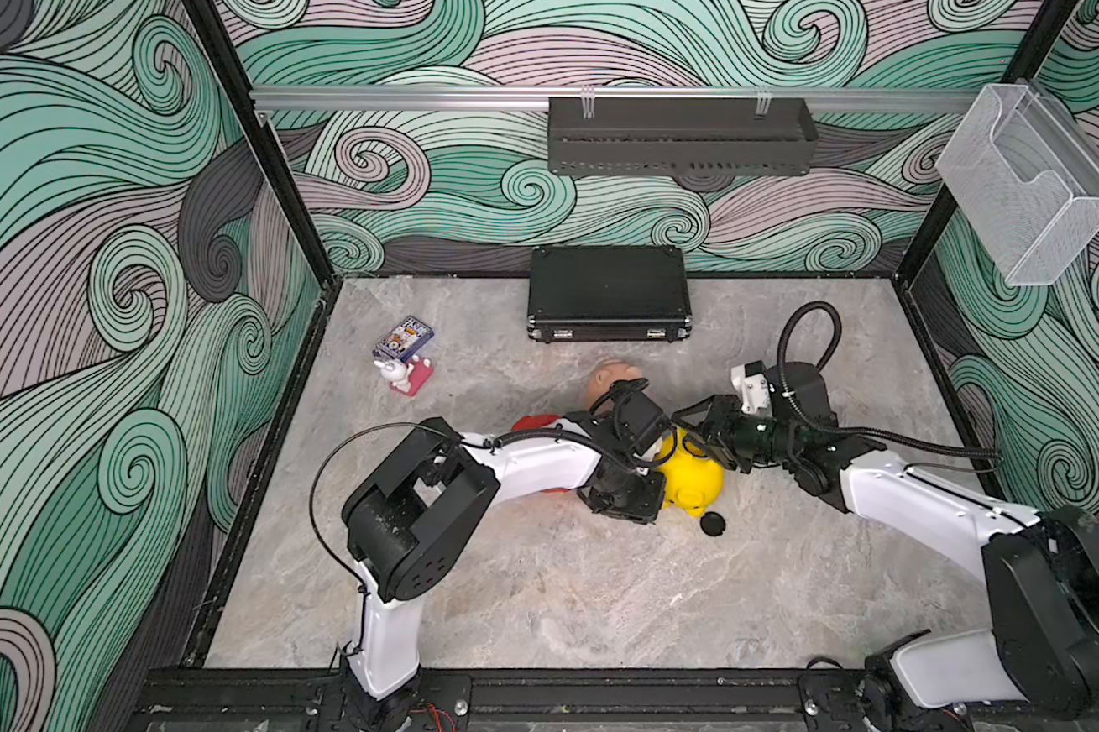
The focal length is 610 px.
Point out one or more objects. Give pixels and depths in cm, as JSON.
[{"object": "card box", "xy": [410, 333], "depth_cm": 112.2}, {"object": "clear plastic holder", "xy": [1019, 182], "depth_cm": 81.7}, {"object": "black case", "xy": [589, 293], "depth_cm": 116.4}]
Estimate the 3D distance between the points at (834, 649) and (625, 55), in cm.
88.8
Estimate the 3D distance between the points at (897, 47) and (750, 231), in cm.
39.7
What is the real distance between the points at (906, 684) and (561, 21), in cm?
94.0
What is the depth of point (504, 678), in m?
0.78
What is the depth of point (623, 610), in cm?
82.9
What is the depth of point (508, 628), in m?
0.82
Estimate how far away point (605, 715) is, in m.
0.76
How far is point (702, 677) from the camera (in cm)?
78.3
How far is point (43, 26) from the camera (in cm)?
62.9
